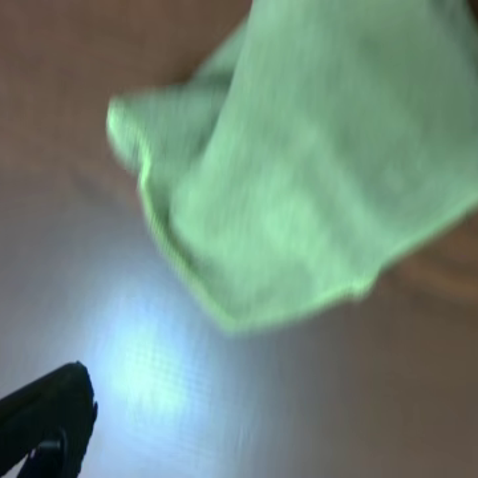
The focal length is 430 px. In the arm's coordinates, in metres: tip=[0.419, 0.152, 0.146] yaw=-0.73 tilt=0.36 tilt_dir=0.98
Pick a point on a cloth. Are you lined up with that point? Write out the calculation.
Cloth: pixel (329, 145)
Where the gripper would land: (308, 279)
Error right in the picture ≈ 0.011 m
Error up in the picture ≈ 0.073 m
Picture right, in the arm's axes = (cos(yaw), sin(yaw)) = (cos(-0.73), sin(-0.73)) = (0.745, -0.667)
Picture up, in the arm's axes = (-sin(yaw), cos(yaw)) = (0.667, 0.745)
Move = error right × picture right + error up × picture up = 0.011 × (0.745, -0.667) + 0.073 × (0.667, 0.745) = (0.057, 0.047) m
Goal = tip + move = (0.419, 0.152) + (0.057, 0.047) = (0.476, 0.199) m
Distance to move = √(0.057² + 0.047²) = 0.074 m
Lined up (within 0.02 m)? 0.074 ≥ 0.02, so no
